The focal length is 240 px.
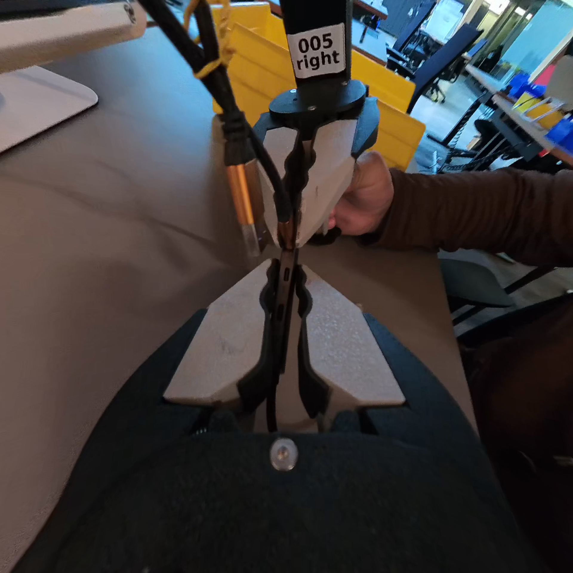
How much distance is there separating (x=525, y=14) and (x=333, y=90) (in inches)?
306.06

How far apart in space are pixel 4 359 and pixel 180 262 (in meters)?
0.112

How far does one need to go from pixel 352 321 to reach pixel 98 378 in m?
0.148

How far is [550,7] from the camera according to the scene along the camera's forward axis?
4045 millimetres

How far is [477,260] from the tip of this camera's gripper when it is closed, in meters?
2.389

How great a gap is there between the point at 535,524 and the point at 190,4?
46.7 centimetres

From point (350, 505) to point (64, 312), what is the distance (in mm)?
189

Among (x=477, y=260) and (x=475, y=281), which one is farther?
(x=477, y=260)

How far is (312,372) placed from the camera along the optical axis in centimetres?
7.1

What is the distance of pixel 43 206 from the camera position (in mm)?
188

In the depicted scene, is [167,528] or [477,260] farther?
[477,260]

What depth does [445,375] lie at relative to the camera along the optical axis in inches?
8.72

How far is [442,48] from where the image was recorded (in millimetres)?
1721

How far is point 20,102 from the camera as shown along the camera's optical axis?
23.5cm

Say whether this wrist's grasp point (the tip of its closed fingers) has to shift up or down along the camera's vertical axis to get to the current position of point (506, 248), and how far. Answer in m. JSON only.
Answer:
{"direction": "up", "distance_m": 0.038}

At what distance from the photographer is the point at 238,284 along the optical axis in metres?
0.111

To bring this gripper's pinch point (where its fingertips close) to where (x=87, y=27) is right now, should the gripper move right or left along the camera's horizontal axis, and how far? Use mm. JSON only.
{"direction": "left", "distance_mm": 150}

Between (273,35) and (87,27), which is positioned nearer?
(87,27)

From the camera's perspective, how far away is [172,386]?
0.067 meters

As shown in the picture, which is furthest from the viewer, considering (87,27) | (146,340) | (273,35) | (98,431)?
(273,35)

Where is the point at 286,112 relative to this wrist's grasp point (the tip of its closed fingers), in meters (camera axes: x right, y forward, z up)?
(0.000, 0.022, 0.112)

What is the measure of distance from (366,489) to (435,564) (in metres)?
0.012

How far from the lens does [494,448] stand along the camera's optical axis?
0.957 ft

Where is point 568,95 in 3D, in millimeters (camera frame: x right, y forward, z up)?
(1876, 1597, 1266)

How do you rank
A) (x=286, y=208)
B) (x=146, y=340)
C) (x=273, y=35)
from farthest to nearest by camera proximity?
(x=273, y=35)
(x=146, y=340)
(x=286, y=208)

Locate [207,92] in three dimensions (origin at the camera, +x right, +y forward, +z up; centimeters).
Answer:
(-12.6, 38.2, 30.8)

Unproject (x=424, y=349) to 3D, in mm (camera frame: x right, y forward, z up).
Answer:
(133, 231, -60)
